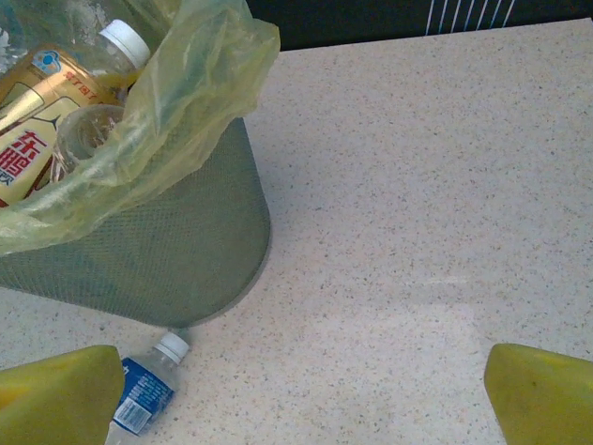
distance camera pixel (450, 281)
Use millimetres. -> approx. 385 millimetres
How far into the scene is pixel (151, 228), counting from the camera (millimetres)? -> approx. 210 millimetres
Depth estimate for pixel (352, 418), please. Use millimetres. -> approx. 341 millimetres
